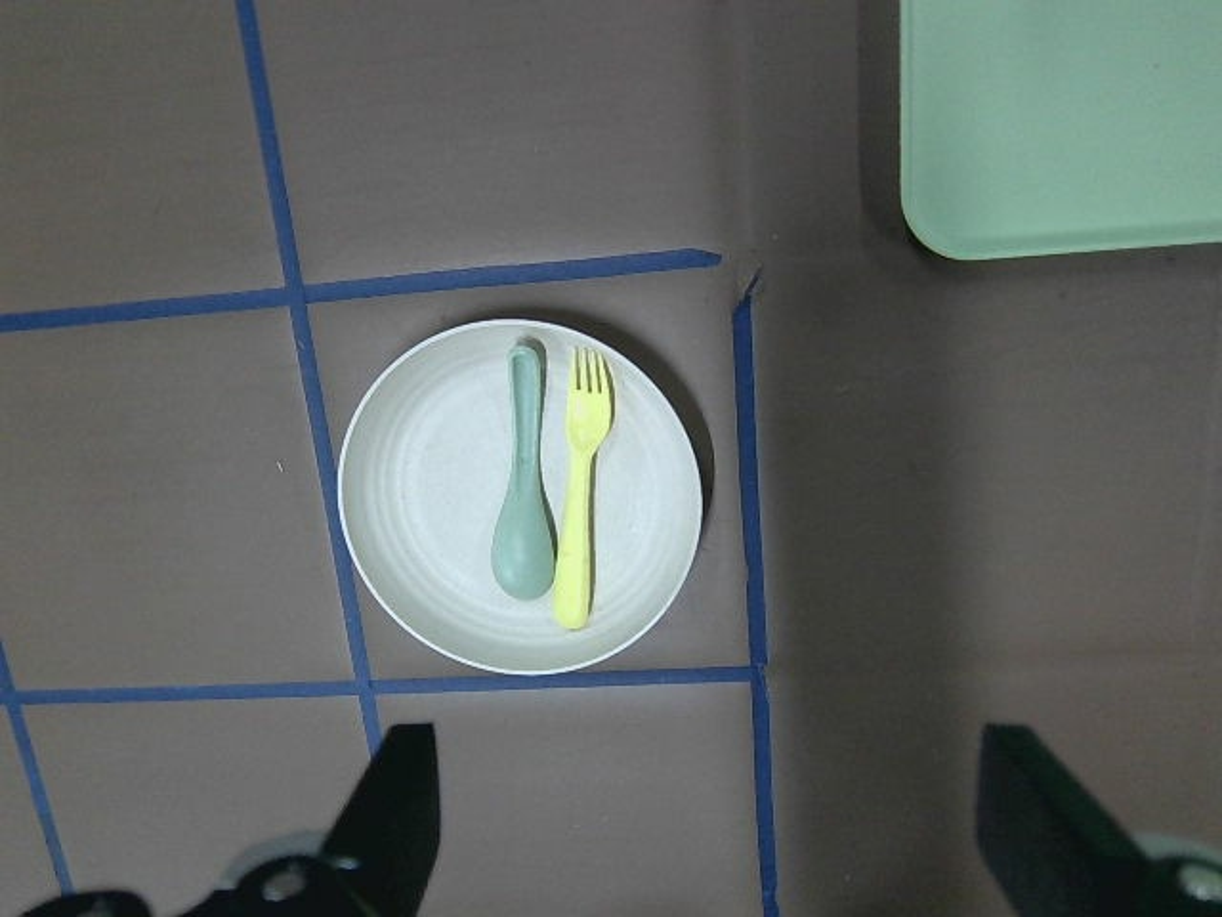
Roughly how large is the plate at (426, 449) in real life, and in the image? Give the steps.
True span: about 20.1 cm
Opposite edges: (338, 496), (701, 496)
Apparent span = 701 - 338 = 363 px
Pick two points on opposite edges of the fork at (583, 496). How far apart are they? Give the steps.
True span: about 16.1 cm
Opposite edges: (574, 629), (593, 351)
Apparent span = sqrt((593 - 574)^2 + (629 - 351)^2) = 279 px
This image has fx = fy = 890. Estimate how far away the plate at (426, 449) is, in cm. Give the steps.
Distance from the camera = focal length * true span / apparent span = 890 * 20.1 / 363 = 49.3 cm
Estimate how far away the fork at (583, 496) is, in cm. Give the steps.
Distance from the camera = focal length * true span / apparent span = 890 * 16.1 / 279 = 51.4 cm
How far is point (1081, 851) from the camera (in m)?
0.106
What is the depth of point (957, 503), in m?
0.488
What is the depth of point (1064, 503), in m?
0.482
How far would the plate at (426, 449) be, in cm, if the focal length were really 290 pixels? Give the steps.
Distance from the camera = focal length * true span / apparent span = 290 * 20.1 / 363 = 16.1 cm
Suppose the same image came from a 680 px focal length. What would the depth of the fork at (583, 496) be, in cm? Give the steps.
Distance from the camera = focal length * true span / apparent span = 680 * 16.1 / 279 = 39.2 cm
